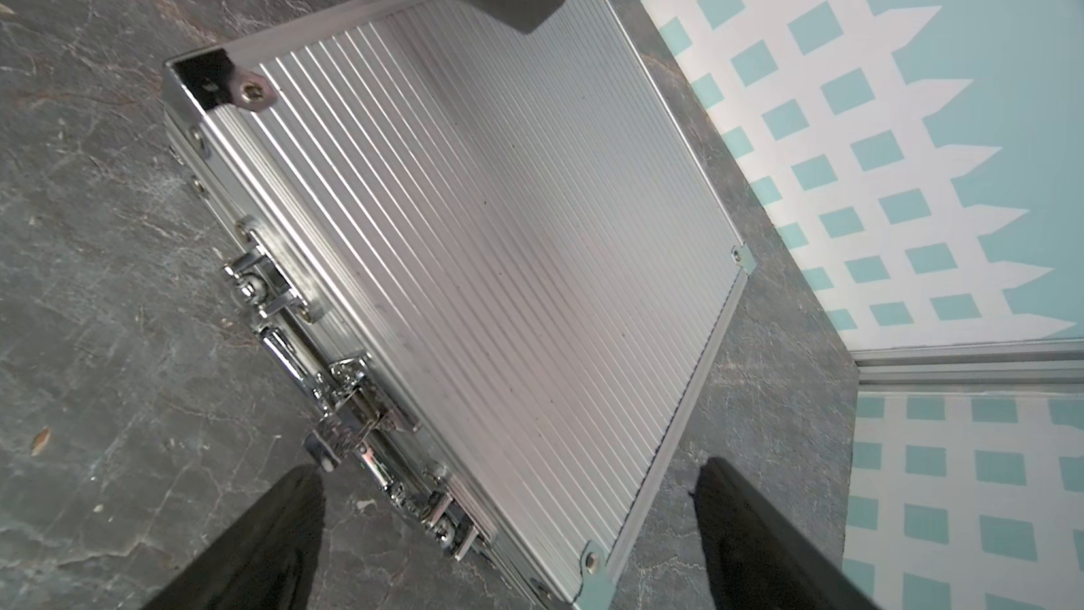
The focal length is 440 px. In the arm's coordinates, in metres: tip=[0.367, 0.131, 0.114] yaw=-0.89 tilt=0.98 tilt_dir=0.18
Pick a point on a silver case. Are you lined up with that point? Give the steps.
Silver case: at (463, 182)
Spot straight below the gripper: (375, 469)
Gap right in the picture: about 0.008 m
Gap up in the picture: about 0.093 m
Picture right, in the arm's axes = (cos(yaw), sin(yaw)) = (cos(-0.89), sin(-0.89)) = (0.629, -0.777)
Picture up, in the arm's axes = (-sin(yaw), cos(yaw)) = (0.777, 0.629)
Move = gap right * picture right + gap up * picture up = 0.008 * (0.629, -0.777) + 0.093 * (0.777, 0.629) = (0.077, 0.052) m
Goal = tip + move = (0.367, 0.131) + (0.077, 0.052) = (0.444, 0.183) m
Length of the move = sqrt(0.077^2 + 0.052^2) = 0.093 m
Lined up (within 0.02 m)? 0.093 >= 0.02, so no
